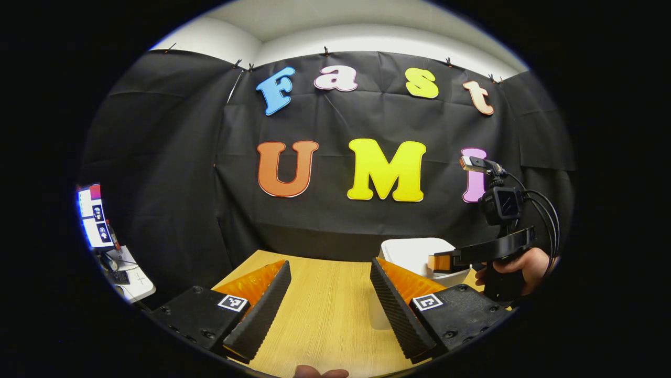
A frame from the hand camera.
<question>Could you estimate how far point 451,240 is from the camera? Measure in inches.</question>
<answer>23.1</answer>
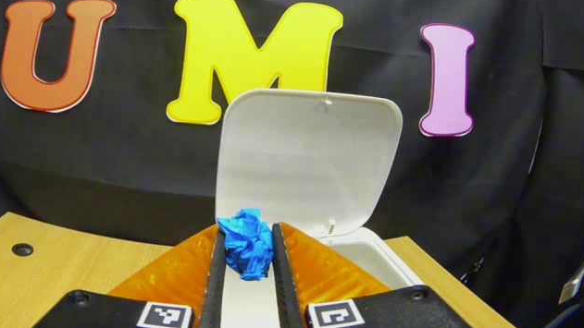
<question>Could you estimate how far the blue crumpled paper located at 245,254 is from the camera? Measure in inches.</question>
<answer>5.2</answer>
